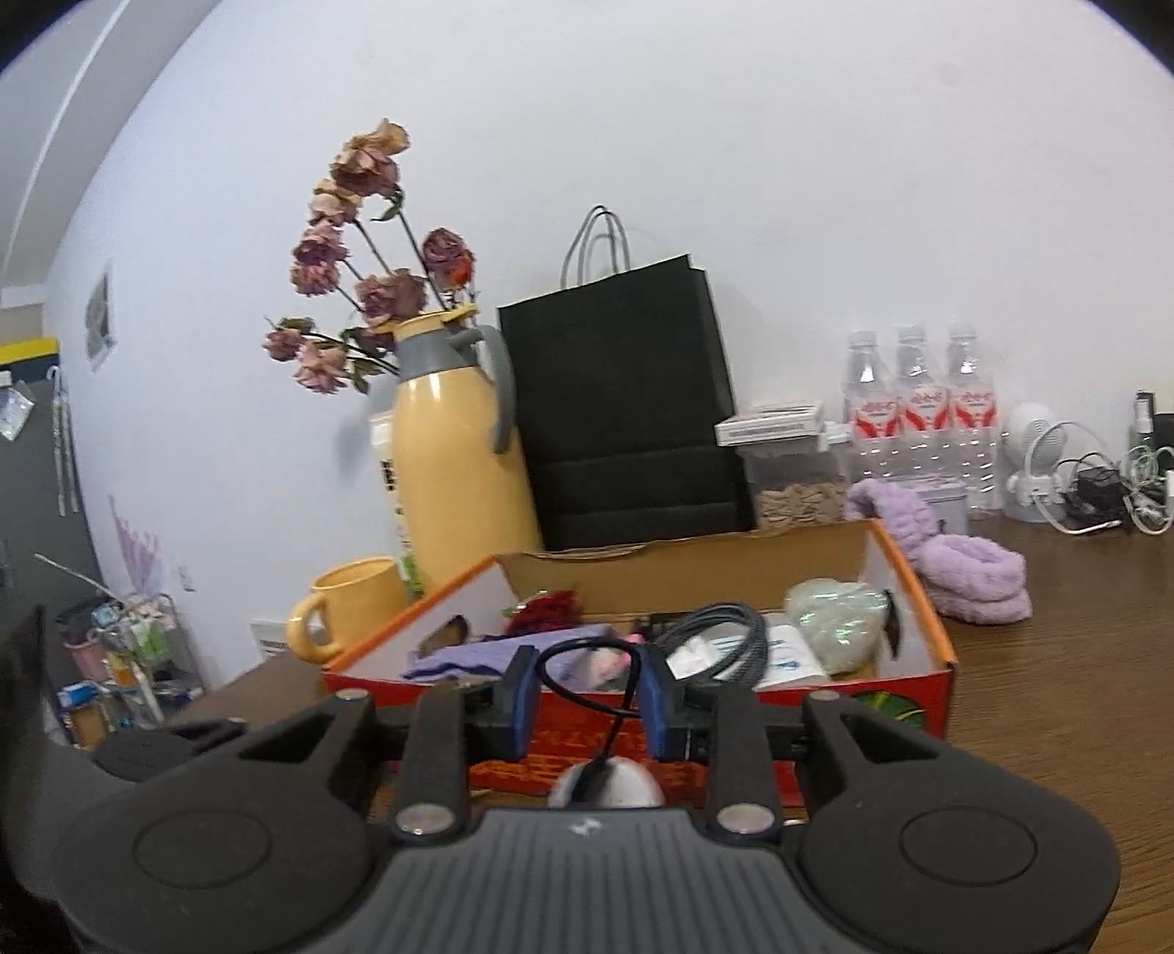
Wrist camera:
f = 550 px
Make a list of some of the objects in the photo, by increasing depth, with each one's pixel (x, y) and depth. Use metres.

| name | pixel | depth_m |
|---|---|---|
| red cardboard box | [914, 684] | 0.180 |
| coiled black cable | [745, 665] | 0.254 |
| purple cloth | [486, 657] | 0.286 |
| clear plastic bag | [842, 624] | 0.293 |
| purple cloth | [978, 569] | 0.307 |
| purple cloth | [910, 522] | 0.402 |
| small white fan | [1032, 443] | 0.440 |
| clear plastic bottle | [974, 402] | 0.483 |
| yellow mug | [352, 600] | 0.486 |
| clear plastic bottle | [926, 408] | 0.510 |
| dried pink flower | [321, 243] | 0.513 |
| yellow thermos jug | [464, 492] | 0.525 |
| dried pink flower | [446, 256] | 0.534 |
| dried pink flower | [332, 203] | 0.534 |
| clear plastic bottle | [872, 403] | 0.536 |
| dried pink flower | [400, 295] | 0.559 |
| black paper bag | [623, 387] | 0.589 |
| dried pink flower | [321, 370] | 0.598 |
| dried pink flower | [310, 280] | 0.610 |
| dried pink flower | [282, 344] | 0.675 |

